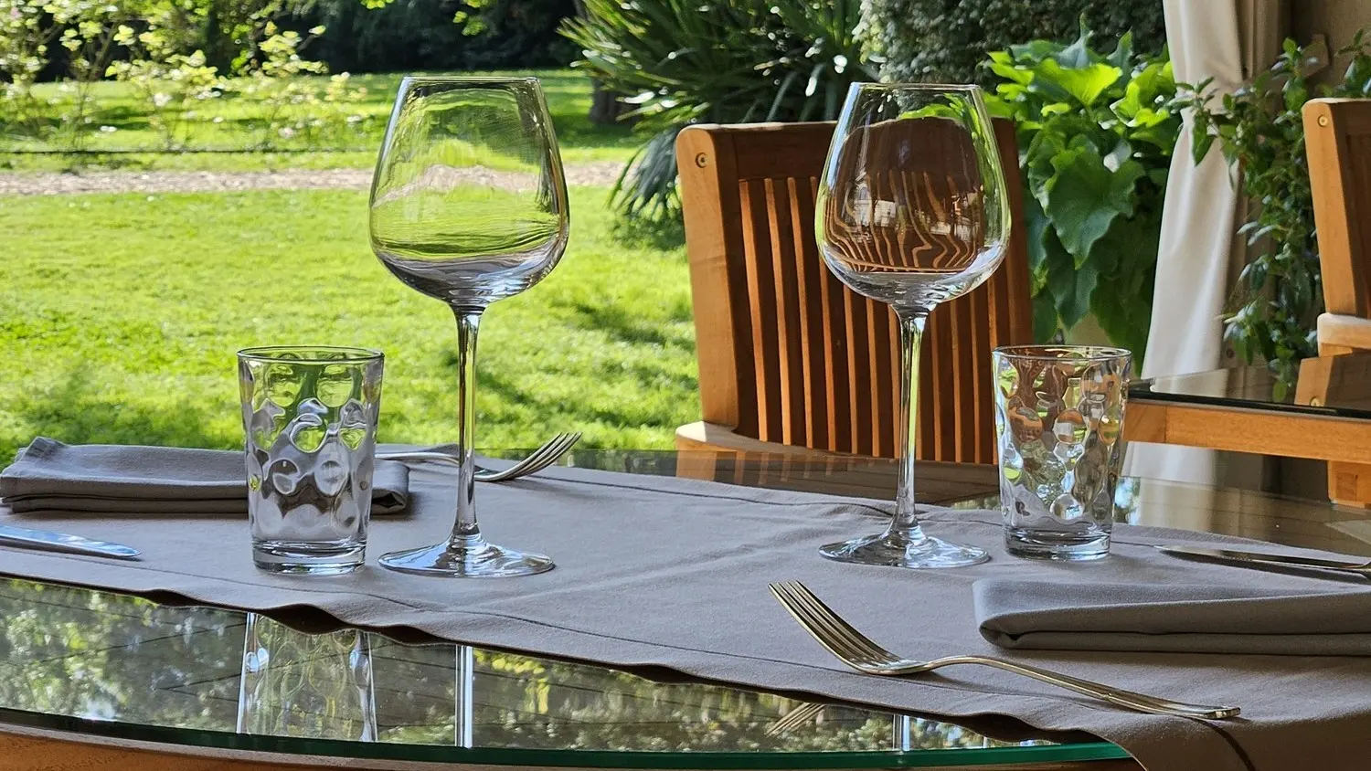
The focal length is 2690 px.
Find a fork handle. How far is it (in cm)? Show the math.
Location: (1097, 689)
Edges: (929, 661), (1234, 716)
Apparent size = sqrt((1234 - 929)^2 + (716 - 661)^2) = 310 px
True size ≈ 12.0 cm
Depth = focal length * true size / apparent size = 2690 * 12.0 / 310 = 104.1 cm
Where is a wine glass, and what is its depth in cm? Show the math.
Location: (469, 249)
Edges: (465, 574), (469, 81)
Apparent size = sqrt((469 - 465)^2 + (574 - 81)^2) = 493 px
True size ≈ 22.6 cm
Depth = focal length * true size / apparent size = 2690 * 22.6 / 493 = 123.3 cm
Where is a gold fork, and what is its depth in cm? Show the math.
Location: (897, 667)
Edges: (773, 593), (1234, 716)
Apparent size = sqrt((1234 - 773)^2 + (716 - 593)^2) = 477 px
True size ≈ 19.8 cm
Depth = focal length * true size / apparent size = 2690 * 19.8 / 477 = 111.7 cm
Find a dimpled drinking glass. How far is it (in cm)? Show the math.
Location: (310, 453)
Edges: (310, 347), (310, 571)
Apparent size = 571 - 347 = 224 px
True size ≈ 10.2 cm
Depth = focal length * true size / apparent size = 2690 * 10.2 / 224 = 122.5 cm
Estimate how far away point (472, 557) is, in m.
1.260
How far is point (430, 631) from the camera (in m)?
1.148
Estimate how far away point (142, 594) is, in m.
1.212
